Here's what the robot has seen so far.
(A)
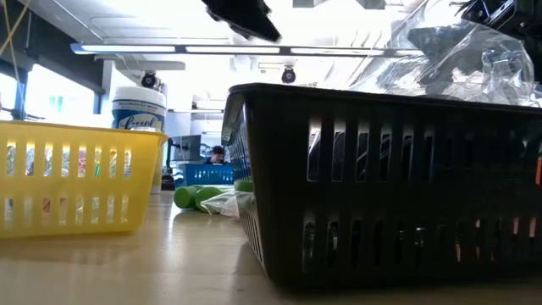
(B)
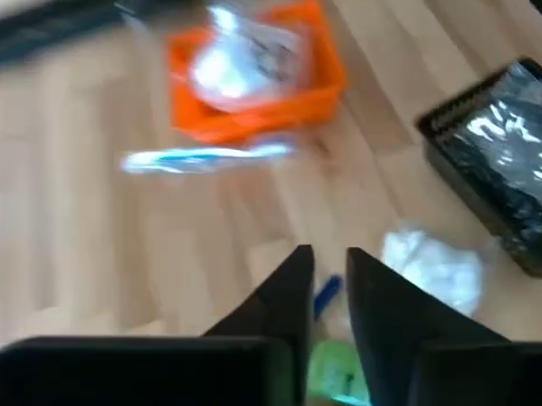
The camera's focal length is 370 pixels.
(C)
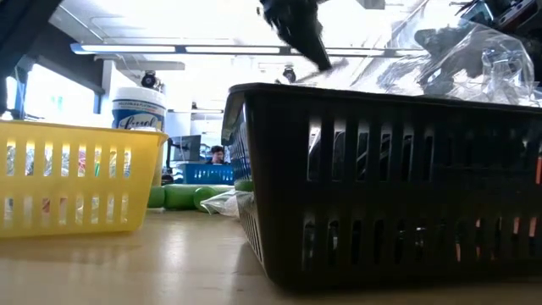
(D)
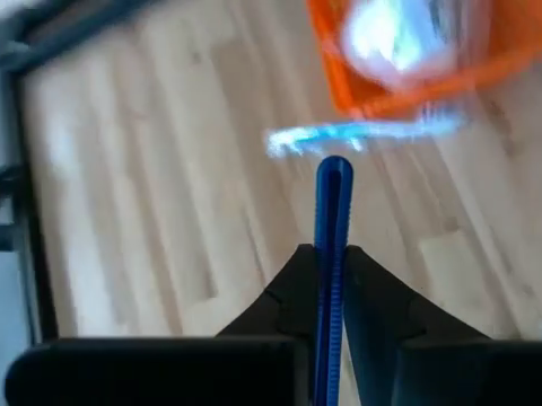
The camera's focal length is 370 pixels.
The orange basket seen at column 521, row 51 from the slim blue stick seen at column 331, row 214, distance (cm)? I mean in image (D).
About 23.7 cm
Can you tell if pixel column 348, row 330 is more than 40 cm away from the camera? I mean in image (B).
No
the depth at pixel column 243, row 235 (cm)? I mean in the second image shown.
About 32.8 cm
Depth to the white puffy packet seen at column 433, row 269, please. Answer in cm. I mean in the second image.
About 25.5 cm
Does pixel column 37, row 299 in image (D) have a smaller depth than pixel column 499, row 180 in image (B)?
No
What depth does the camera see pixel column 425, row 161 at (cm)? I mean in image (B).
About 31.9 cm
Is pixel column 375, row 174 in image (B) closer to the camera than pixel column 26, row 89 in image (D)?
Yes
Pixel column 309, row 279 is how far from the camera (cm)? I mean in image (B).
About 8.2 cm
